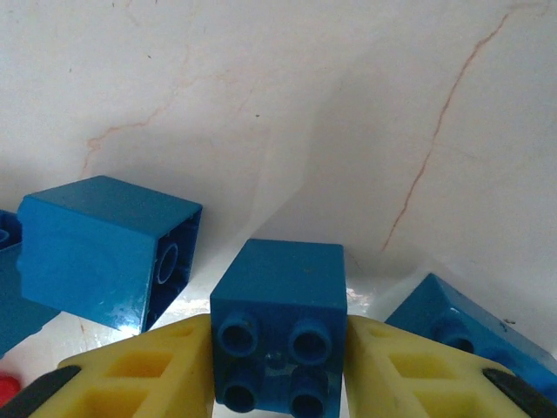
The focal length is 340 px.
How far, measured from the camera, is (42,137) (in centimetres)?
11.7

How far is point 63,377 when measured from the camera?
0.199 feet

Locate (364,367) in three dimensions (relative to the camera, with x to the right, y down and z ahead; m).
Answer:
(0.019, 0.034, 0.073)

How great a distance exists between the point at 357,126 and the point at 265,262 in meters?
0.047

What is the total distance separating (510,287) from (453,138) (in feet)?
0.163

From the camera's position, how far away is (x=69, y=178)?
120 millimetres

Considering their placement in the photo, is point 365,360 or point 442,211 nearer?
point 365,360

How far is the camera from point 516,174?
9.5 centimetres

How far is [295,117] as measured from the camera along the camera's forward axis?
0.332 feet

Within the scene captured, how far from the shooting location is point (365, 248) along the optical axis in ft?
0.355

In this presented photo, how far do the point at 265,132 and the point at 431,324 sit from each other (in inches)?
2.85

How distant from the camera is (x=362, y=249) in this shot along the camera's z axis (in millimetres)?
108

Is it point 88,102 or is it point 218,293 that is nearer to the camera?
point 218,293

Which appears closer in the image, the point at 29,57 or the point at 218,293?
the point at 218,293

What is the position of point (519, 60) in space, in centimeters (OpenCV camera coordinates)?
(6.3, -3.9, 8.8)

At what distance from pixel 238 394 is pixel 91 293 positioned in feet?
0.155

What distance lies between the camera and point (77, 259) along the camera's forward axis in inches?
3.53

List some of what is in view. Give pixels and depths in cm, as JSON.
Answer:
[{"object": "small blue plastic lego brick", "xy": [278, 287], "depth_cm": 8.4}]
